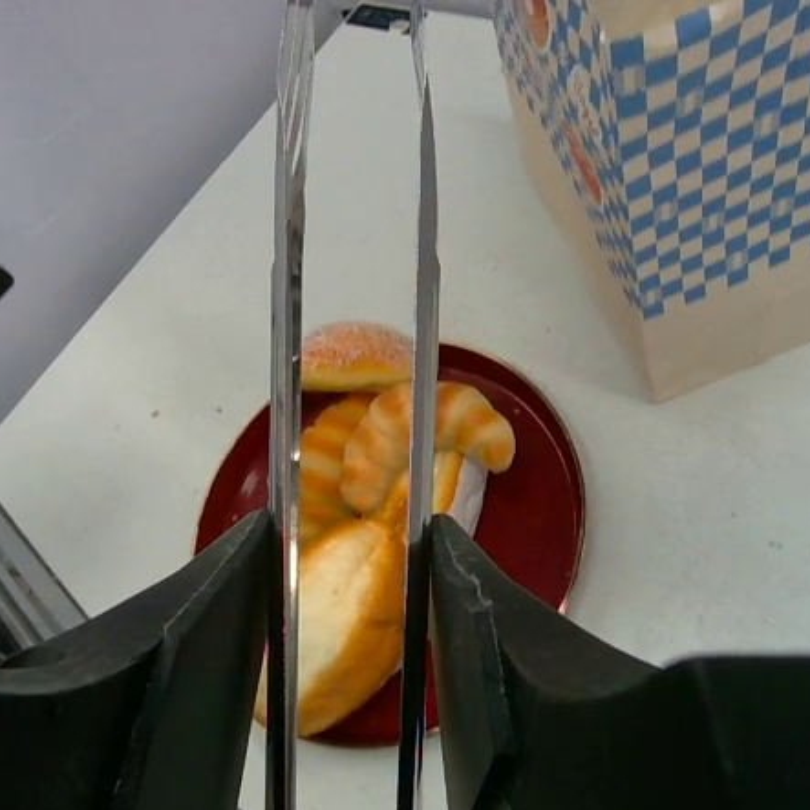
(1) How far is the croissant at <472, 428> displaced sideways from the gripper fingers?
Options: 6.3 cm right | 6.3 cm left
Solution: 6.3 cm right
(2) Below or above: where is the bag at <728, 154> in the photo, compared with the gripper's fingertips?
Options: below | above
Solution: above
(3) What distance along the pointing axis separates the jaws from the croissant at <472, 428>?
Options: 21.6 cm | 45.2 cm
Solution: 21.6 cm
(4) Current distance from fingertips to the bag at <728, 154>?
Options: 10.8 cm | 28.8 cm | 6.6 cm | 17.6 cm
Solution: 28.8 cm
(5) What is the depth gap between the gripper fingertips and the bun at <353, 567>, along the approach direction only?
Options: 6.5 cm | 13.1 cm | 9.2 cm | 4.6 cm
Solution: 13.1 cm
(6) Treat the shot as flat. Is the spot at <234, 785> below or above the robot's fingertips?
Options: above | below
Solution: below
